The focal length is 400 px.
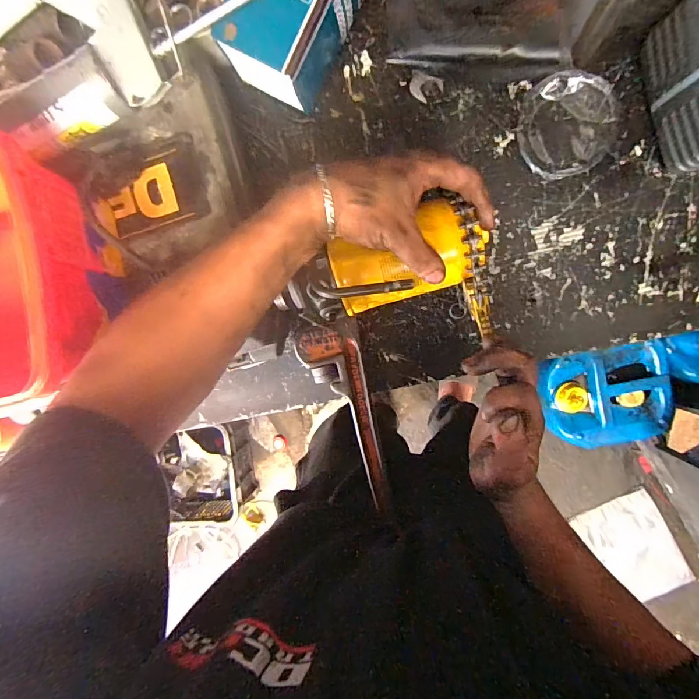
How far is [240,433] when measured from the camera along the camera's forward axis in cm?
145.5

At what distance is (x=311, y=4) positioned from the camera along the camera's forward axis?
348 millimetres

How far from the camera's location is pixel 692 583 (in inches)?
53.74

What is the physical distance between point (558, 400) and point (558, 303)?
25.68 inches

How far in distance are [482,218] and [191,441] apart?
50.92 inches

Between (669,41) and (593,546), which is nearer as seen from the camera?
(669,41)

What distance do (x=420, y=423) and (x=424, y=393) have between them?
10.9cm

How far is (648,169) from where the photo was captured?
16.03 inches

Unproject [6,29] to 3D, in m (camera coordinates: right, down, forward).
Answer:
(-0.340, -0.318, 0.400)

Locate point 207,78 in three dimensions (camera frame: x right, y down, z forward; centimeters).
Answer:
(-13.5, -25.7, 38.2)

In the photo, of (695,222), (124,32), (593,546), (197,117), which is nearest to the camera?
(124,32)

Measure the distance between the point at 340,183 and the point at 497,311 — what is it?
0.811 feet

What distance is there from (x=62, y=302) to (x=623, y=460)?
1573 millimetres

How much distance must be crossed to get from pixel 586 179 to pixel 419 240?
235 mm

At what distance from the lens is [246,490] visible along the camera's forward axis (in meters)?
1.447

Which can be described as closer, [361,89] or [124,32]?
[124,32]

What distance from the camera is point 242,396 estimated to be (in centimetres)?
48.9

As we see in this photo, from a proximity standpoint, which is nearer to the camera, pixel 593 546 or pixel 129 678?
pixel 129 678

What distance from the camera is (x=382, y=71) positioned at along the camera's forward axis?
423 mm

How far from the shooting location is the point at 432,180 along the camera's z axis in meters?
0.314

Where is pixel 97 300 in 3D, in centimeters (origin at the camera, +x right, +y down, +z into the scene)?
(-21.6, -4.2, 34.5)

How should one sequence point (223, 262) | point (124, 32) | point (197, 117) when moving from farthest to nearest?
point (197, 117)
point (124, 32)
point (223, 262)

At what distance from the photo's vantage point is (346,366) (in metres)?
0.446
